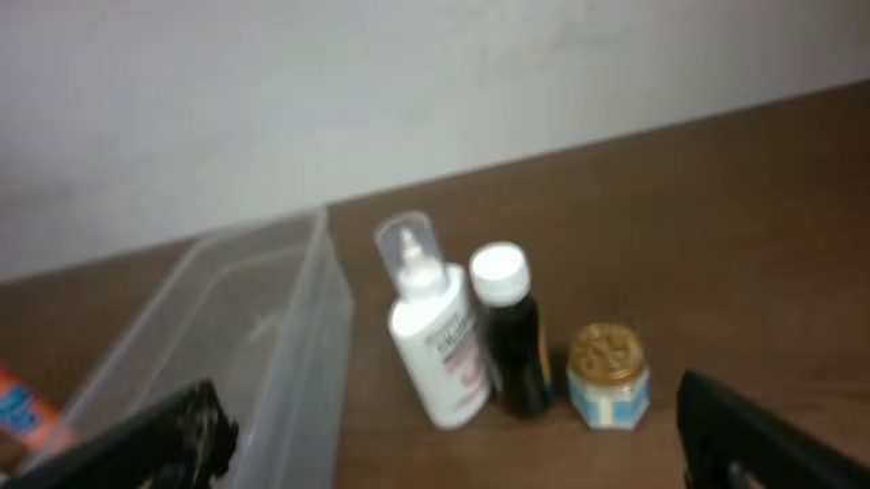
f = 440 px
Q1. Does the gold-lidded Tiger Balm jar located at (x=608, y=372) appear on the left or right relative to the tool tip? Reply in plain English.
A1. I'm going with right.

Q2. hmm, the white cap located at (x=499, y=265)... left of my hand or right? Reply in plain English.
A2. I'd say right.

Q3. Is the gripper going to be short of the gold-lidded Tiger Balm jar located at (x=608, y=372) even after moving 10 inches in the direction it points? (yes/no)
A3. no

